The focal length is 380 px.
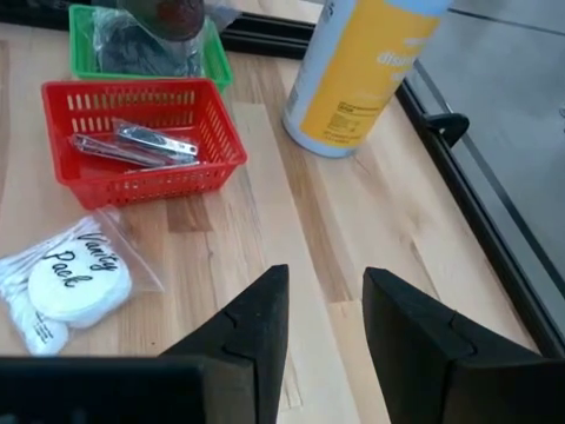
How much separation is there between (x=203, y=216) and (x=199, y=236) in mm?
23

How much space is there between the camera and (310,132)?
442mm

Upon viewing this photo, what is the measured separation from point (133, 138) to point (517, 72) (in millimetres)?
3545

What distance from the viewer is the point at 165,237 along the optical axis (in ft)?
1.13

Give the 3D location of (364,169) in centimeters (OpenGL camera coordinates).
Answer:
(10.2, 5.4, -47.6)

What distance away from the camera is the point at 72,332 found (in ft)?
0.90

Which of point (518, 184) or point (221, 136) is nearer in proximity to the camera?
point (221, 136)

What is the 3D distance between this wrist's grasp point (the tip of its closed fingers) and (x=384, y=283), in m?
0.02

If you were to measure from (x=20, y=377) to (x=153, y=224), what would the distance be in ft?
1.07

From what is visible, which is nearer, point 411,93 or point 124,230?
point 124,230

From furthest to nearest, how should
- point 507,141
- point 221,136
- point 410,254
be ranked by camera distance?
1. point 507,141
2. point 410,254
3. point 221,136

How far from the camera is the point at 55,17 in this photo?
0.45 meters

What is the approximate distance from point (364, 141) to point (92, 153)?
325 millimetres

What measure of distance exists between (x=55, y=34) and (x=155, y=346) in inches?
15.39

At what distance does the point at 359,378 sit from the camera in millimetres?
320

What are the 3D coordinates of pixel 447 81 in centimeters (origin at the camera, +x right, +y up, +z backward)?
(115.1, 90.5, -262.8)

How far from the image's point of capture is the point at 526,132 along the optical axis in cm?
254.0

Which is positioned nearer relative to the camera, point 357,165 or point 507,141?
point 357,165

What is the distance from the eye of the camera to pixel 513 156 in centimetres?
232.9

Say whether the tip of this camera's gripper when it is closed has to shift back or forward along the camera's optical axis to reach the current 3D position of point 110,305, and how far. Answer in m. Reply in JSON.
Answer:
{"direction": "forward", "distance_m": 0.169}

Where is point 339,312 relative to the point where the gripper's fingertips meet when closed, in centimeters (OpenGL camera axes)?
(4.0, -7.4, -24.2)

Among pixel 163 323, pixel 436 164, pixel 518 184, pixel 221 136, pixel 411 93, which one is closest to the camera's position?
pixel 163 323

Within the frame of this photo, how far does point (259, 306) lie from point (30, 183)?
341 mm

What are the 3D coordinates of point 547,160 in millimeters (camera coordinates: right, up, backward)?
(1709, 330, -2408)

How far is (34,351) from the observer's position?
0.25m

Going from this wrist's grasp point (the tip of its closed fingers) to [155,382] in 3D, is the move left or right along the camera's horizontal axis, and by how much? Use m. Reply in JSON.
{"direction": "left", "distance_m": 0.024}

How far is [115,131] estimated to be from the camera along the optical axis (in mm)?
376
